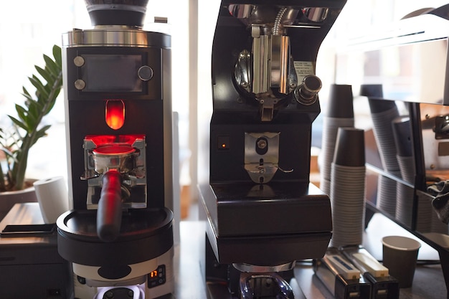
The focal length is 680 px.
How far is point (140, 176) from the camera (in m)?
1.109
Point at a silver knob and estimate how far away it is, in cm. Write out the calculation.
Pixel: (308, 89)
Opposite edges: (300, 103), (316, 76)
Apparent span = sqrt((316 - 300)^2 + (103 - 76)^2) = 31 px
Physical span: about 4.9 cm
Distance = focal length * physical span / apparent span = 680 * 4.9 / 31 = 107.5 cm
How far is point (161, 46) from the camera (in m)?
1.105
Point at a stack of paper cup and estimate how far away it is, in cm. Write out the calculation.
Pixel: (348, 188)
Opposite edges: (345, 245), (351, 127)
Apparent span = sqrt((351 - 345)^2 + (245 - 127)^2) = 118 px
Physical span: about 22.0 cm
Distance = focal length * physical span / apparent span = 680 * 22.0 / 118 = 126.8 cm
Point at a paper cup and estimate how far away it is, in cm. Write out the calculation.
Pixel: (401, 258)
Opposite edges: (396, 236), (407, 287)
Apparent span = sqrt((407 - 396)^2 + (287 - 236)^2) = 52 px
Physical span: about 9.3 cm
Distance = focal length * physical span / apparent span = 680 * 9.3 / 52 = 121.6 cm
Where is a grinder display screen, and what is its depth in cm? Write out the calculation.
Pixel: (112, 72)
Opposite edges: (81, 72), (137, 73)
Apparent span = sqrt((137 - 81)^2 + (73 - 72)^2) = 56 px
Physical span: about 8.9 cm
Distance = focal length * physical span / apparent span = 680 * 8.9 / 56 = 108.1 cm
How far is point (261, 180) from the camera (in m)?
1.115
